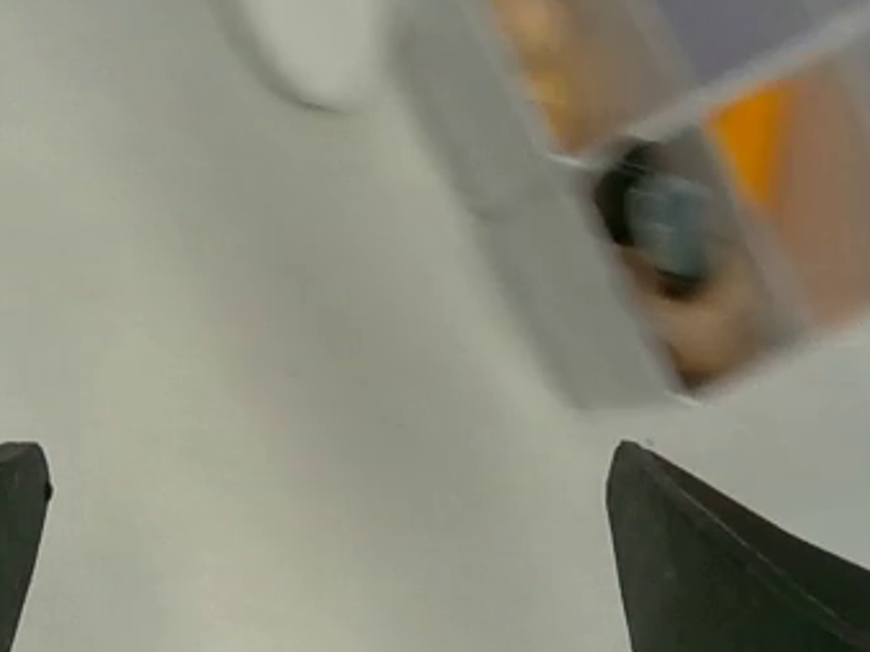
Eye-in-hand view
Q1. Relative to the gripper, how far over to the left or right is the tan sponge seen at [529, 8]? Use cm.
A1. Right: 6.3 centimeters

Q2. How close are the fingertips to the black tube seen at [655, 214], distance-wise? Use cm.
A2. 19.8 centimeters

Q3. whats the distance to the box seen at [573, 309] from the gripper fingers
Use cm.
A3. 25.3 centimeters

